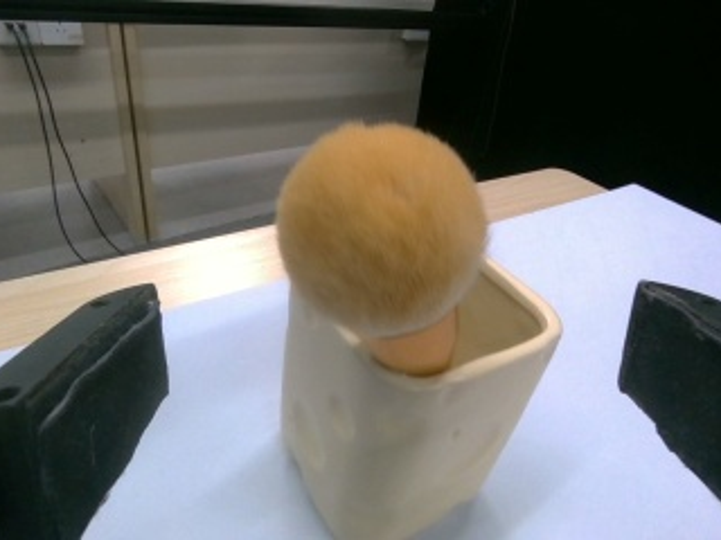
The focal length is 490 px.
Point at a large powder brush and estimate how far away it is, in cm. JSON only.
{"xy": [379, 214], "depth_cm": 9.1}
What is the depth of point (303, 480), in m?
0.23
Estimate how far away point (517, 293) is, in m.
0.19
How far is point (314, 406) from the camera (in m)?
0.19
